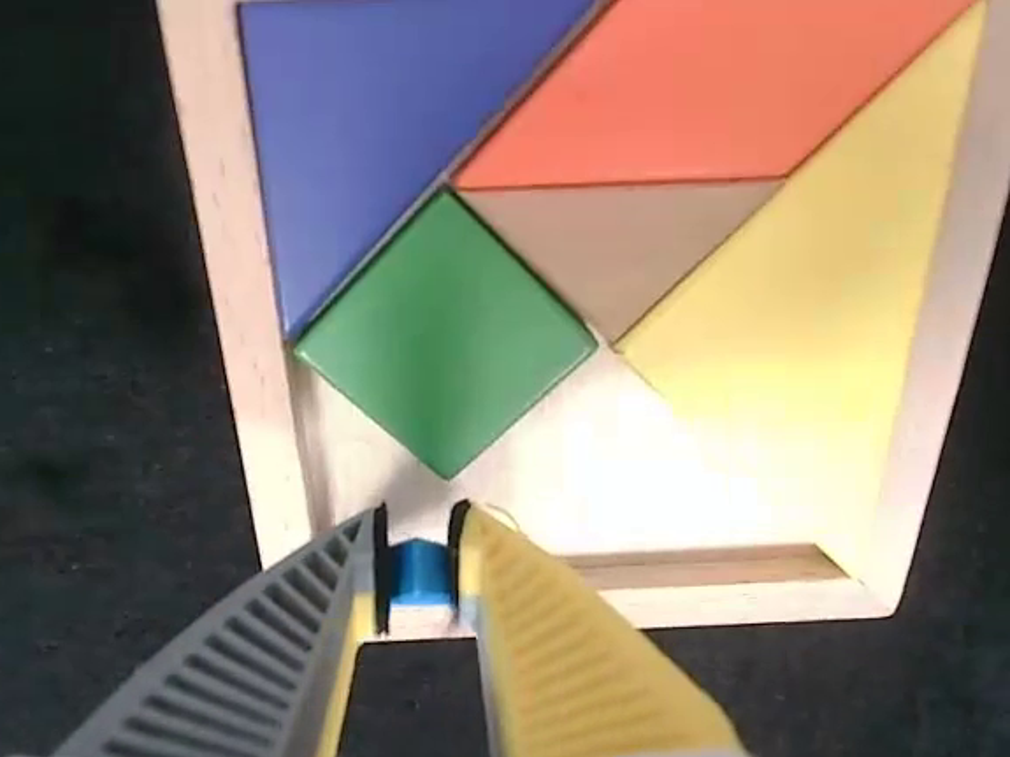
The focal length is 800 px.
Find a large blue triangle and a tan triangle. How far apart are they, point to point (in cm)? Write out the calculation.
Large blue triangle: at (369, 123), depth: about 11.7 cm
Tan triangle: at (624, 248), depth: about 12.5 cm
Difference across the image: about 4.3 cm
Depth difference = 12.5 - 11.7 = 0.8 cm
Distance = sqrt(difference across the image^2 + depth difference^2) = sqrt(4.3^2 + 0.8^2) = 4.4 cm
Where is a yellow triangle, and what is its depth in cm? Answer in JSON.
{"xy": [815, 332], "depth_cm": 13.2}
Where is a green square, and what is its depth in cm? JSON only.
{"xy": [448, 343], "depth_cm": 12.9}
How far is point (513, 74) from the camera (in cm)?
11.5
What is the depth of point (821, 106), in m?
0.116
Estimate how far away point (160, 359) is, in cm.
13.4
